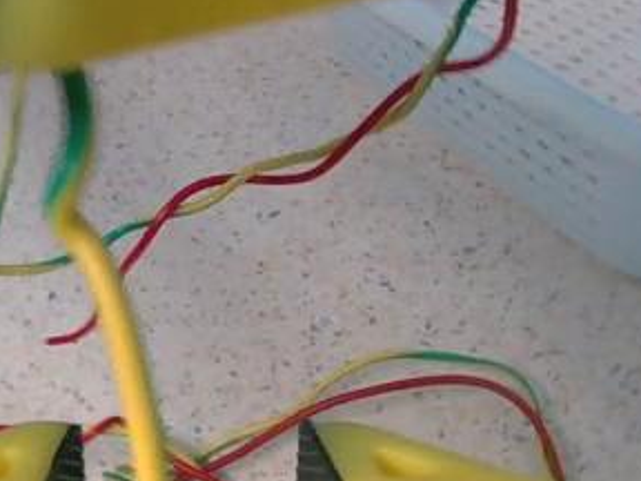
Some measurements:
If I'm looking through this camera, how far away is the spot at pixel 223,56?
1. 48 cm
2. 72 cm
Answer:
1. 48 cm
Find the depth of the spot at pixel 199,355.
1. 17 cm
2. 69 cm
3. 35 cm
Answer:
3. 35 cm
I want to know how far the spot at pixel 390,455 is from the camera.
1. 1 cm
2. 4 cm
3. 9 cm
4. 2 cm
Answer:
3. 9 cm
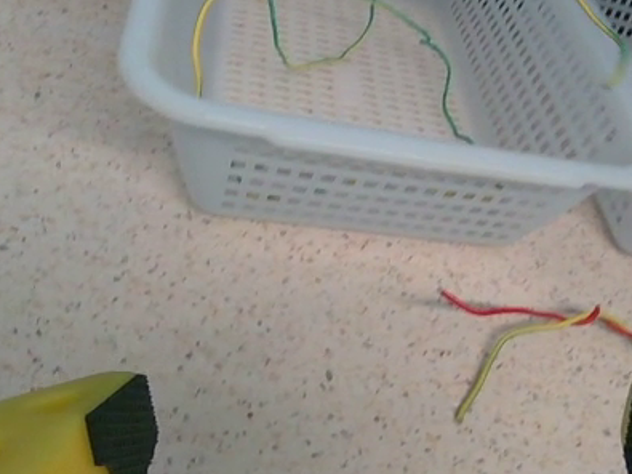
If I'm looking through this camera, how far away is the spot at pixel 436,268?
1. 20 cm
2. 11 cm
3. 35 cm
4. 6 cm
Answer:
3. 35 cm
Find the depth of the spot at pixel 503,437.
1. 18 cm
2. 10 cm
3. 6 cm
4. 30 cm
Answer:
4. 30 cm
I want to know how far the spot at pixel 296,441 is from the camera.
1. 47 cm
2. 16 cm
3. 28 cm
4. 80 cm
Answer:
3. 28 cm
